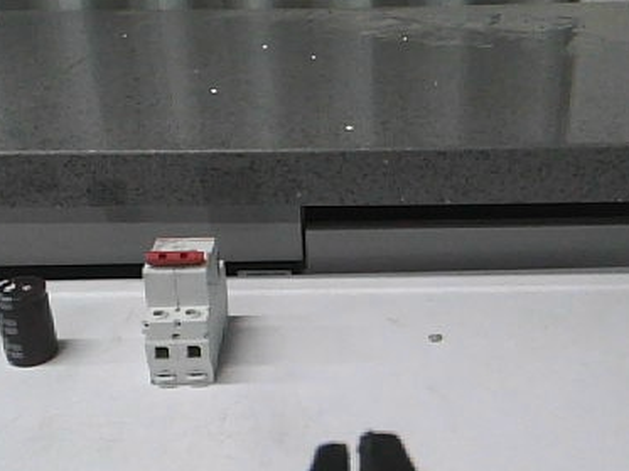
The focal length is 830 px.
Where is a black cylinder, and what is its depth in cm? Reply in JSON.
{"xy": [21, 299], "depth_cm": 47.1}
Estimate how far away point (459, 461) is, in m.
0.407
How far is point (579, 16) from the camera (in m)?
0.955
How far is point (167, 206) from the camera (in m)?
0.565
